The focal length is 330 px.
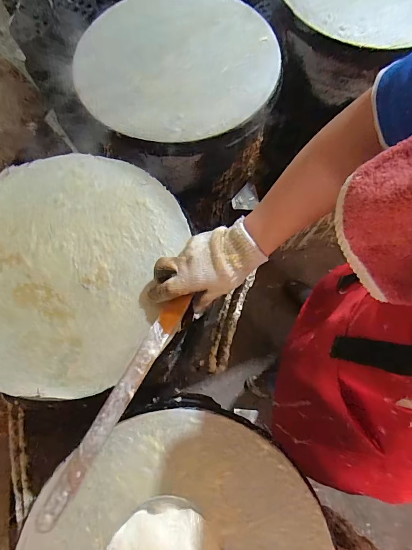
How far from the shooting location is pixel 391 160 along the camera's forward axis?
0.235m

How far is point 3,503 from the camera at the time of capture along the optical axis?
1007mm

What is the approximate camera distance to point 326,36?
672 mm

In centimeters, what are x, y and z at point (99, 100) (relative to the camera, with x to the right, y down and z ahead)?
(-19.0, -30.9, 58.5)

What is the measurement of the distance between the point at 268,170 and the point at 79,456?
3.358 ft

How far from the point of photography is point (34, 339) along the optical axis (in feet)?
1.530

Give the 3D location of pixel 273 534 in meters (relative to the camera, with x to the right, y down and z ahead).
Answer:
(0.081, 0.314, 0.408)

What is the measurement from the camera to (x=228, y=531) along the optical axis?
0.403 meters

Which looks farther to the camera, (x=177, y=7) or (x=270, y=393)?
(x=270, y=393)

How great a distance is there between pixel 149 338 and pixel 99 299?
101 millimetres

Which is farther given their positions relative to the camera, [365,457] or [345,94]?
[345,94]

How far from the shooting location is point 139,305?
484 mm

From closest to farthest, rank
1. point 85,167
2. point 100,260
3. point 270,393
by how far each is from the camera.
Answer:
point 100,260 < point 85,167 < point 270,393

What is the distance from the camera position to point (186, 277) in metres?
0.438

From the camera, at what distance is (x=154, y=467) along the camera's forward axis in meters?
0.424

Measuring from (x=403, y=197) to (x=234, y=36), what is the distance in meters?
0.612

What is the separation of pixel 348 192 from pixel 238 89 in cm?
42.7

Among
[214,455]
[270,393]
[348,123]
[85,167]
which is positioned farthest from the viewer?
[270,393]

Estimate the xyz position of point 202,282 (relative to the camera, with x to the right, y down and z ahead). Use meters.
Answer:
(-0.006, 0.009, 0.442)

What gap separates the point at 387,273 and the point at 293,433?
0.535 m

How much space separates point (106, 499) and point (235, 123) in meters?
0.593

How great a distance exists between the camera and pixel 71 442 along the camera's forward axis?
2.332 ft

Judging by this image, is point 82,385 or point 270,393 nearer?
point 82,385
